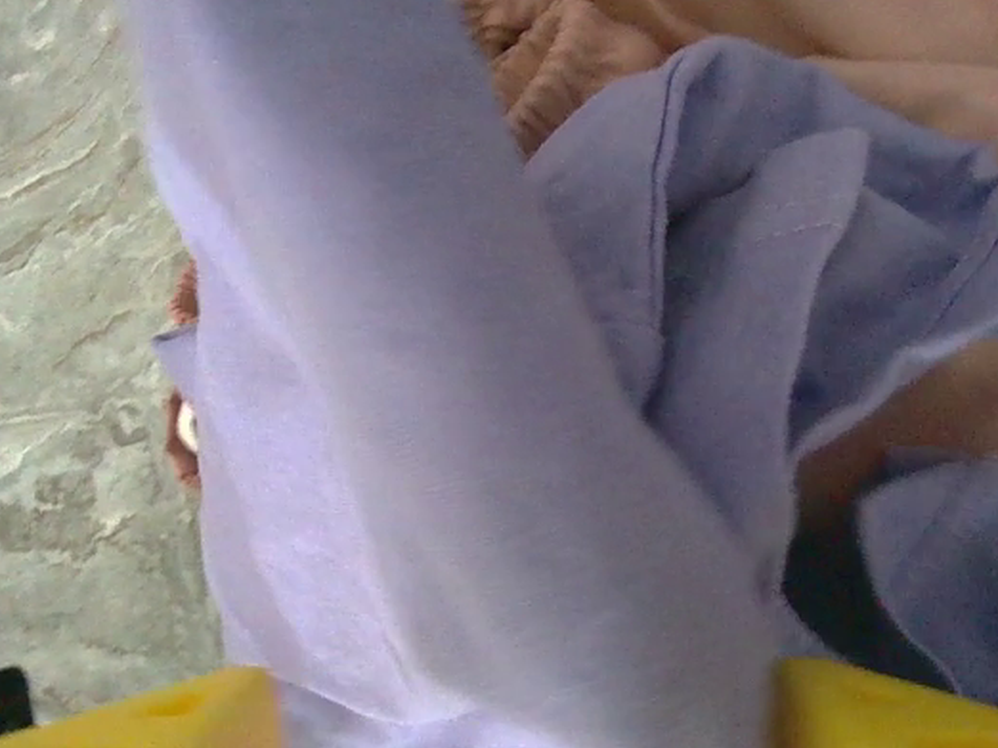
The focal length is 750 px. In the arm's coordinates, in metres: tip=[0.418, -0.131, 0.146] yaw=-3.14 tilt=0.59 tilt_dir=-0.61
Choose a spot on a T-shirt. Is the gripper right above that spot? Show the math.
T-shirt: pixel (434, 532)
Spot straight below the gripper: (521, 698)
Offset right in the picture ≈ -0.004 m
Offset up in the picture ≈ 0.024 m
Picture right, in the arm's axes = (cos(yaw), sin(yaw)) = (cos(-3.14), sin(-3.14)) = (-1.000, -0.002)
Picture up, in the arm's axes = (-sin(yaw), cos(yaw)) = (0.002, -1.000)
Move = offset right · picture right + offset up · picture up = -0.004 · (-1.000, -0.002) + 0.024 · (0.002, -1.000) = (0.004, -0.024) m
New position = tip + move = (0.418, -0.131) + (0.004, -0.024) = (0.422, -0.155) m
Distance to move = √(0.004² + (-0.024)²) = 0.024 m
Lined up (within 0.02 m)? 0.024 ≥ 0.02, so no
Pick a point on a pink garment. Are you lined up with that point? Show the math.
Pink garment: pixel (815, 35)
Spot straight below the gripper: (521, 698)
Offset right in the picture ≈ 0.022 m
Offset up in the picture ≈ 0.102 m
Picture right, in the arm's axes = (cos(yaw), sin(yaw)) = (cos(-3.14), sin(-3.14)) = (-1.000, -0.002)
Picture up, in the arm's axes = (-sin(yaw), cos(yaw)) = (0.002, -1.000)
Move = offset right · picture right + offset up · picture up = 0.022 · (-1.000, -0.002) + 0.102 · (0.002, -1.000) = (-0.022, -0.102) m
New position = tip + move = (0.418, -0.131) + (-0.022, -0.102) = (0.396, -0.233) m
Distance to move = √((-0.022)² + (-0.102)²) = 0.104 m
Lined up (within 0.02 m)? 0.104 ≥ 0.02, so no
